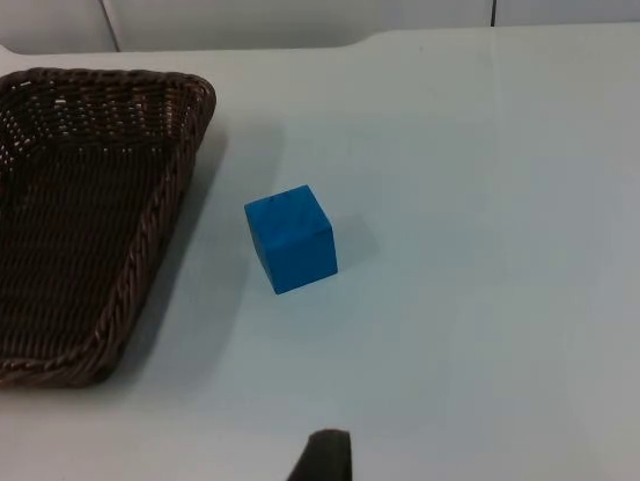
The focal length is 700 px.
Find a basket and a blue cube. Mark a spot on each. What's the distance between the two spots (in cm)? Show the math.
Basket: at (87, 221), depth ≈ 55.2 cm
Blue cube: at (292, 238), depth ≈ 47.5 cm
Difference across the image ≈ 16.7 cm
Depth difference = 55.2 - 47.5 = 7.7 cm
Total distance = sqrt(difference across the image^2 + depth difference^2) = sqrt(16.7^2 + 7.7^2) = 18.4 cm
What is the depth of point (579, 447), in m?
0.418
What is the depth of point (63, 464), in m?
0.431
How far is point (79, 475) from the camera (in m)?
0.425
